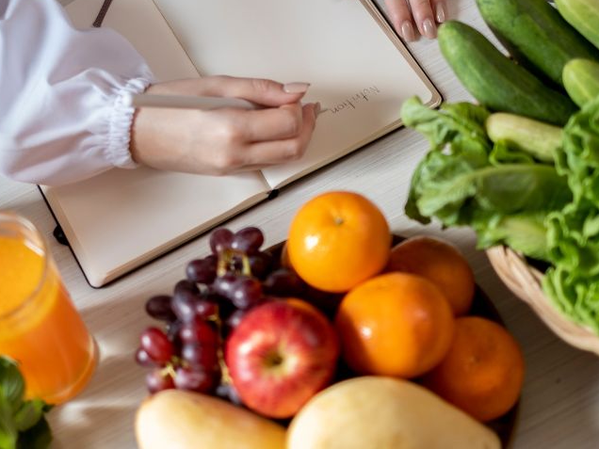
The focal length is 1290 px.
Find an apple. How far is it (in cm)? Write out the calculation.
Pixel: (281, 356)
Edges: (250, 408), (312, 306)
Size in the image = √((312 - 250)² + (408 - 306)²) = 119 px
True size ≈ 7.2 cm
Depth = focal length × true size / size in the image = 1290 × 7.2 / 119 = 78.1 cm
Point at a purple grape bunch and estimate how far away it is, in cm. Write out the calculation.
Pixel: (210, 313)
Edges: (152, 392), (263, 236)
Size in the image = √((263 - 152)² + (392 - 236)²) = 191 px
True size ≈ 12.2 cm
Depth = focal length × true size / size in the image = 1290 × 12.2 / 191 = 82.4 cm
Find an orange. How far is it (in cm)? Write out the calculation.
Pixel: (395, 326)
Edges: (337, 332), (454, 320)
Size in the image = √((454 - 337)² + (332 - 320)²) = 118 px
True size ≈ 7.1 cm
Depth = focal length × true size / size in the image = 1290 × 7.1 / 118 = 77.6 cm
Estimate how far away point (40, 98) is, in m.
0.971
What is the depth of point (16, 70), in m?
0.985
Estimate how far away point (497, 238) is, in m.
0.798
